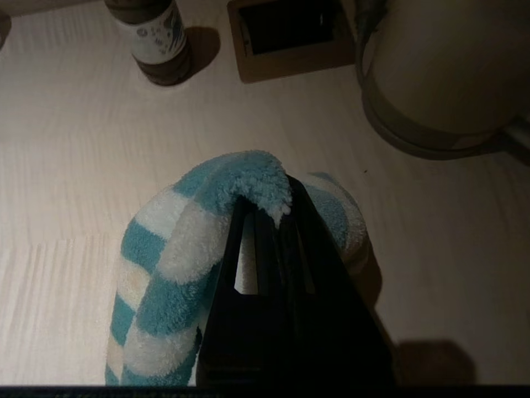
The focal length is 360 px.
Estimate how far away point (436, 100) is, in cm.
28.3
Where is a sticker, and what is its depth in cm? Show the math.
Location: (157, 36)
Opposite edges: (130, 45), (183, 26)
Size in pixels = √((183 - 130)² + (45 - 26)²) = 56 px
Real size ≈ 5.6 cm
Depth = focal length · real size / size in pixels = 360 · 5.6 / 56 = 36.0 cm
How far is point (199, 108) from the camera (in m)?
0.400
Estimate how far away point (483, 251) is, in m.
0.314
